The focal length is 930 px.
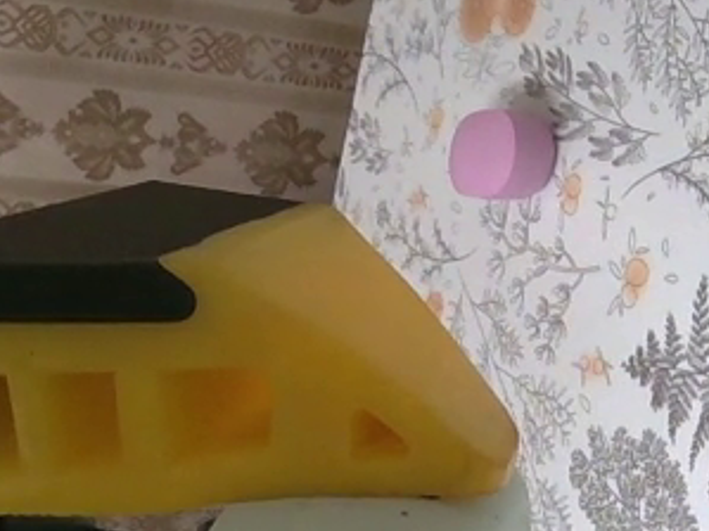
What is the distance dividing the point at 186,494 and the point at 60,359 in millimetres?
18

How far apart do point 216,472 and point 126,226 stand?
0.029m

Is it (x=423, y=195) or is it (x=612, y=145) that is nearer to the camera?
(x=612, y=145)

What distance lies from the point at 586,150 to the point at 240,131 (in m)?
0.361

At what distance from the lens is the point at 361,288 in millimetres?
96

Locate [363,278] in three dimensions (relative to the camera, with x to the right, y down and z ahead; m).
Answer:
(0.001, 0.001, 0.098)

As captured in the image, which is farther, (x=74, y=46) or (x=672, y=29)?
(x=74, y=46)

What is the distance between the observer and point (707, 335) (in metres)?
0.332

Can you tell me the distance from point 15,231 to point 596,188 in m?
0.332

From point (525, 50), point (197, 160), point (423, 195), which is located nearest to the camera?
point (525, 50)

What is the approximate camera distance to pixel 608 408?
37.9 centimetres

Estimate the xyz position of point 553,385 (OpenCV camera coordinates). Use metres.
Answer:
(0.088, 0.053, 0.413)

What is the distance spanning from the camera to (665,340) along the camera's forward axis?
1.156ft

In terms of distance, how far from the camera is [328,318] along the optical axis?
0.086 metres

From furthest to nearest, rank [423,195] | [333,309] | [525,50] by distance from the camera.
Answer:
1. [423,195]
2. [525,50]
3. [333,309]

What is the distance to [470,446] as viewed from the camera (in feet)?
0.285

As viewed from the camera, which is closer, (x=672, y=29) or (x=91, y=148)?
(x=672, y=29)

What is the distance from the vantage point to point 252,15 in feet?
2.231

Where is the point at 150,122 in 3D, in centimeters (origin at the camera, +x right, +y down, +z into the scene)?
(-15.1, -10.5, 68.4)

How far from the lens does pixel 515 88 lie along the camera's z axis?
460mm

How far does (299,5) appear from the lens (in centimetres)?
68.9

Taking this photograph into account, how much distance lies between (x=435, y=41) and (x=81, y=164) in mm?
287

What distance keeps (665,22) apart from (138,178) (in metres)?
0.436
